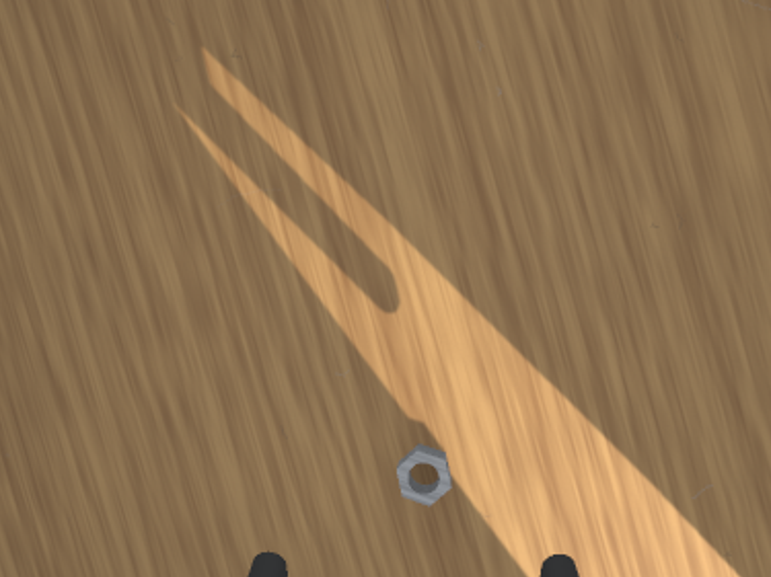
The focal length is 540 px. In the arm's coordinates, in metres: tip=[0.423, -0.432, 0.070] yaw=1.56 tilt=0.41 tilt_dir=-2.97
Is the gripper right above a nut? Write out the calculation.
Nut: at (424, 489)
Spot straight below the gripper: (426, 495)
Gap right in the picture ≈ -0.001 m
Gap up in the picture ≈ 0.000 m
Picture right, in the arm's axes = (cos(yaw), sin(yaw)) = (cos(1.56), sin(1.56)) = (0.011, 1.000)
Picture up, in the arm's axes = (-sin(yaw), cos(yaw)) = (-1.000, 0.011)
Move = gap right × picture right + gap up × picture up = -0.001 × (0.011, 1.000) + 0.000 × (-1.000, 0.011) = (0.000, -0.001) m
Goal = tip + move = (0.423, -0.432) + (0.000, -0.001) = (0.423, -0.433) m
Length of the move = √(0.000² + (-0.001)²) = 0.001 m
Lined up (within 0.02 m)? 0.001 < 0.02, so yes
